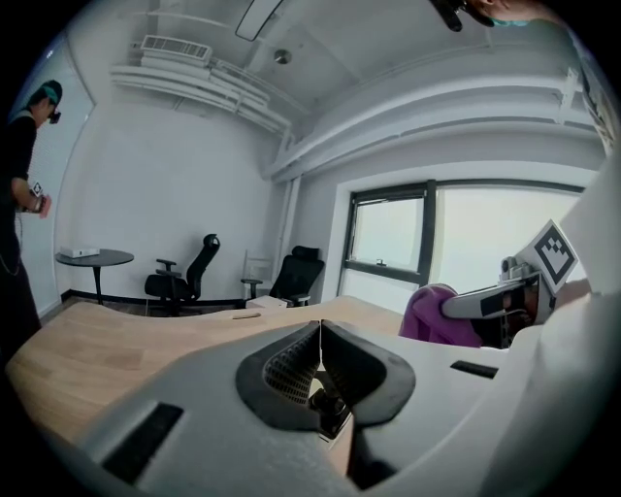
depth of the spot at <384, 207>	148.9 cm.
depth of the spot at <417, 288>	114.3 cm.
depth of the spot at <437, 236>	105.2 cm.
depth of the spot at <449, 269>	98.5 cm.
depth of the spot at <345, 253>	173.6 cm.
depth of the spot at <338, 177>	158.7 cm.
